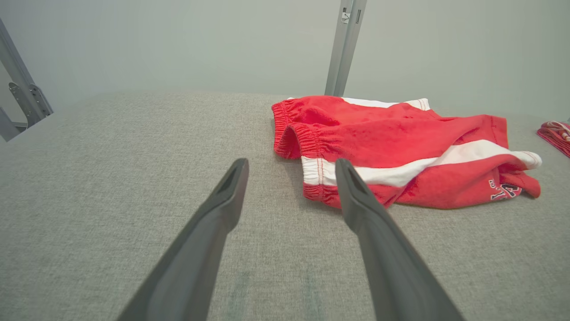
I'm trying to figure out if point column 231, row 14 or point column 106, row 160 is closer to the camera. Which?
Point column 106, row 160.

At what distance from the camera does point column 474, row 174 appear in cm?
Roughly 20.7 centimetres.

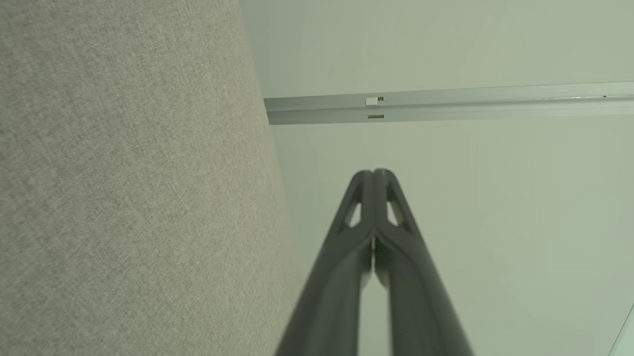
I'm trying to figure out if point column 58, row 53 or point column 509, row 171 is closer to the camera. Which?
Point column 58, row 53.

At what distance from the camera does point column 521, row 253 appear in cm?
Roughly 96.7 centimetres.

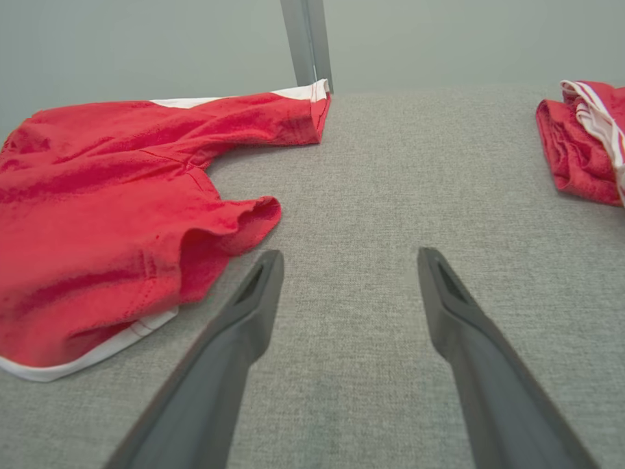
I'm trying to figure out if point column 343, row 247 or point column 495, row 354 is closer to the camera. Which?
Point column 495, row 354.

At what distance from the camera does point column 247, row 182 appear in cm?
Roughly 25.3 centimetres.

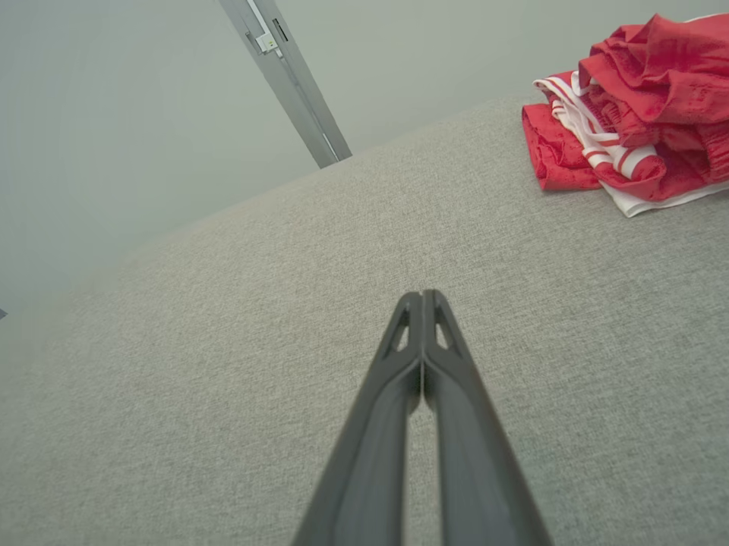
I'm trying to figure out if point column 553, row 269 or point column 571, row 58 is closer to the camera. Which?
Point column 553, row 269.

At what distance from the camera does point column 235, row 34 appear in cm?
Roughly 63.0 centimetres.

